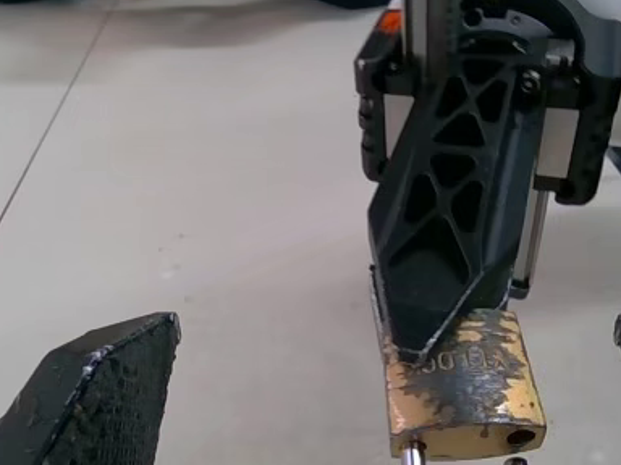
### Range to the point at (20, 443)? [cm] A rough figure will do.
around 6 centimetres

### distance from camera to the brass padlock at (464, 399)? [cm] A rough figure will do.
around 9 centimetres

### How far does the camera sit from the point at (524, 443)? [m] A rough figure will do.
around 0.09 metres

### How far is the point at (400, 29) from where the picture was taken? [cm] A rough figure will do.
around 15 centimetres

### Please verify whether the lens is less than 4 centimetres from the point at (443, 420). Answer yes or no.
no

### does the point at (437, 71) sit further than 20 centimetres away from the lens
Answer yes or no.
no

